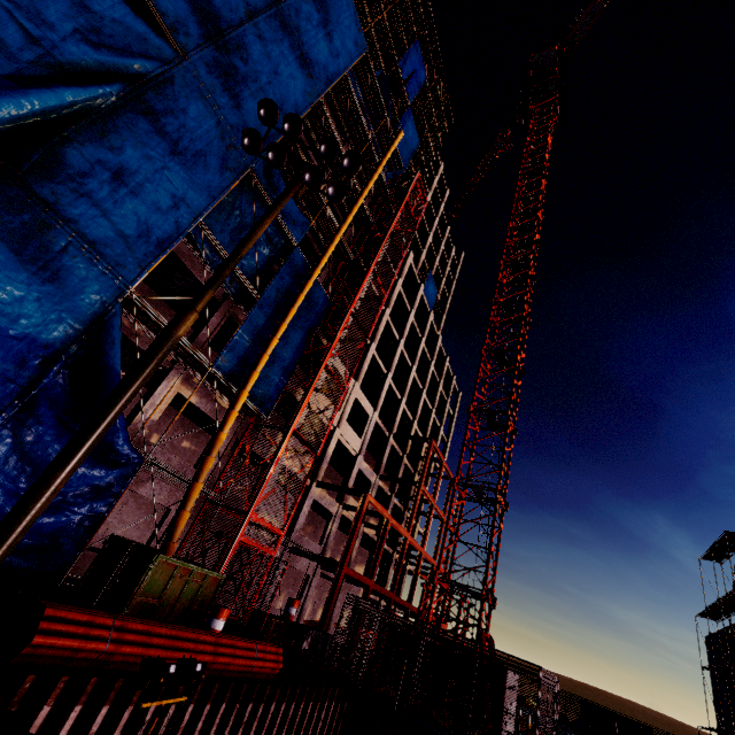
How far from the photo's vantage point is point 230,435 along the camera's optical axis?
1770 cm

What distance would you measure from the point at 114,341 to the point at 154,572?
6.74 meters

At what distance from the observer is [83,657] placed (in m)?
5.91

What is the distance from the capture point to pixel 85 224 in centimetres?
1082

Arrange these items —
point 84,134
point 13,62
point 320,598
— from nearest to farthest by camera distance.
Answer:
point 13,62
point 84,134
point 320,598

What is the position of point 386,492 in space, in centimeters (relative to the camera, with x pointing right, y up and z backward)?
(172, -1128, -3328)

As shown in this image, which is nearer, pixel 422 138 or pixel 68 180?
pixel 68 180

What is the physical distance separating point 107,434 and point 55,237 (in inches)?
227

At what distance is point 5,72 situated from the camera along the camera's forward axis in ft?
29.7

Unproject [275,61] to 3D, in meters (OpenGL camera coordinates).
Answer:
(-4.35, 14.39, -17.28)

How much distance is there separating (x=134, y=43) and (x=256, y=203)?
6424 millimetres

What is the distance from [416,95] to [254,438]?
44.8 m

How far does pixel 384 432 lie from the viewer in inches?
1292

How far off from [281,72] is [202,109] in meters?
6.05

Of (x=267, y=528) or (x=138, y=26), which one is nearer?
(x=138, y=26)

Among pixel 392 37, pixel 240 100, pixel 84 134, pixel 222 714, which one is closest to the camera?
pixel 222 714

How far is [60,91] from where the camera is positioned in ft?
32.2

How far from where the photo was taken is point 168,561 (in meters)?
10.2

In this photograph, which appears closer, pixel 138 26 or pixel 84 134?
pixel 84 134

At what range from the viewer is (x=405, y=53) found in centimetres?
3950

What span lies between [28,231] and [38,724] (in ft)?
34.9

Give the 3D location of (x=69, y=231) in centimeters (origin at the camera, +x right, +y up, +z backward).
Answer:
(-850, 388, -1048)

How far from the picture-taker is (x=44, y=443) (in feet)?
32.7
